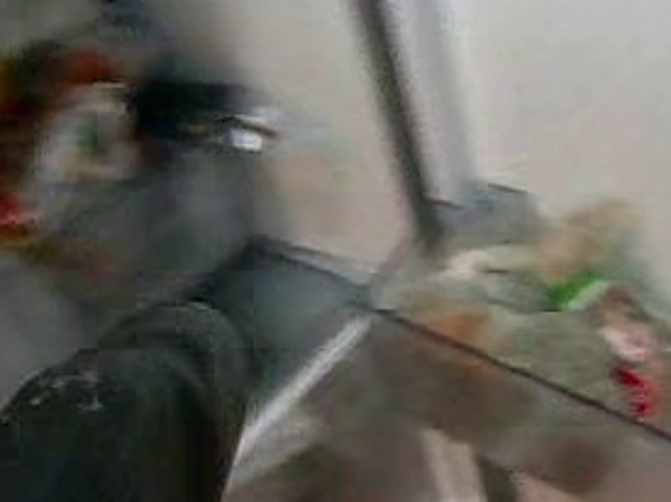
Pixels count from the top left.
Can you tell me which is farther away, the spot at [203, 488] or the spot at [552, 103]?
spot at [552, 103]

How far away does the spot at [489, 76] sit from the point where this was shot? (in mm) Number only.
532

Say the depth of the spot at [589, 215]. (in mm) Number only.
530

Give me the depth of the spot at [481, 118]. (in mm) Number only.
555

